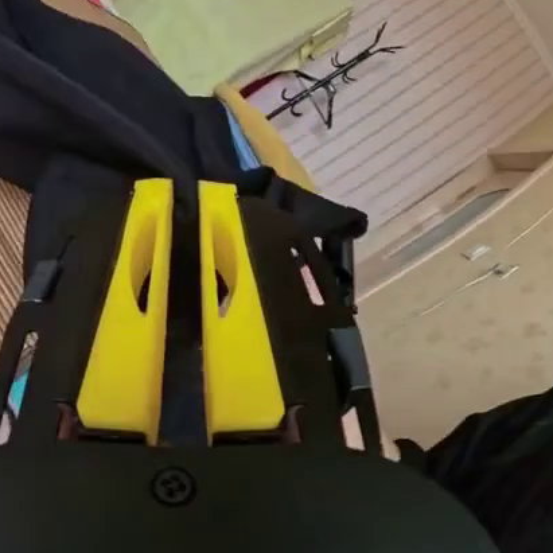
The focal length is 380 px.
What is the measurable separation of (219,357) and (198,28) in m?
2.032

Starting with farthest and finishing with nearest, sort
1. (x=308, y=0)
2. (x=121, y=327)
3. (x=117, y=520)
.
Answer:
(x=308, y=0) > (x=121, y=327) > (x=117, y=520)

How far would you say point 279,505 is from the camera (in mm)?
54

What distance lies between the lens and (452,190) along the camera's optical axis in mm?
2364

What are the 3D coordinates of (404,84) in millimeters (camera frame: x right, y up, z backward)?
(848, 1137, -2139)

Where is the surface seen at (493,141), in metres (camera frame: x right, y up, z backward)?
(1.476, 0.793, -2.253)

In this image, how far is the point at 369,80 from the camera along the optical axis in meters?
2.129

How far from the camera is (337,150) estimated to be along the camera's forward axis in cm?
226.8

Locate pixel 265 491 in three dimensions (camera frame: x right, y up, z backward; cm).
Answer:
(0.0, -3.3, -5.5)

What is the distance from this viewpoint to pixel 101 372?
6.8 cm

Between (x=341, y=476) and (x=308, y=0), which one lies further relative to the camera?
(x=308, y=0)

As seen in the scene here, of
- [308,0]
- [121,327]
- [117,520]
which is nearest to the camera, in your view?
[117,520]

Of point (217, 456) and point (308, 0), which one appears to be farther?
point (308, 0)

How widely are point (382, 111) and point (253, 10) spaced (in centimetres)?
100.6

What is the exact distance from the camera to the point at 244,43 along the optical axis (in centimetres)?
167.5

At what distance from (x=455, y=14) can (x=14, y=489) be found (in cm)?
286.4

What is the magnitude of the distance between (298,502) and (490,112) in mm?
2776

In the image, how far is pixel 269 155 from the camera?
0.729 metres

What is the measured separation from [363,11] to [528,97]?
1283mm

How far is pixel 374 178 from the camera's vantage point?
2334 millimetres

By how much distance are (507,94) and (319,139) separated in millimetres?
1361

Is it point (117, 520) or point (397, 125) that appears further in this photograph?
point (397, 125)

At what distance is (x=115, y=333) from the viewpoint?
0.074 meters
